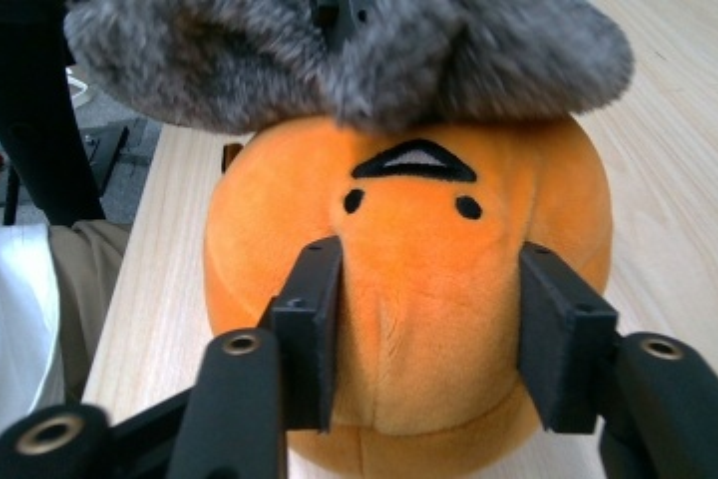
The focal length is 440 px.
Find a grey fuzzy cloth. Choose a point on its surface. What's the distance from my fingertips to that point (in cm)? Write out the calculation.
Where the fingertips would meet: at (415, 265), depth ≈ 11.2 cm
Grey fuzzy cloth: at (224, 64), depth ≈ 12.8 cm
Ahead = object depth - fingertip depth = 12.8 - 11.2 = 1.6 cm
Right of the fingertips ≈ -5.5 cm
Down from the fingertips ≈ -5.8 cm
Total distance = √(ahead² + right² + down²) = √(1.6² + (-5.5)² + (-5.8)²) = 8.2 cm
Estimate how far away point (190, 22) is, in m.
0.121
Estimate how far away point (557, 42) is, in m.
0.103
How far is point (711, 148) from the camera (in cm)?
24.5
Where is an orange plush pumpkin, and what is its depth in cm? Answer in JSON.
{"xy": [431, 196], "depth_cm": 9.2}
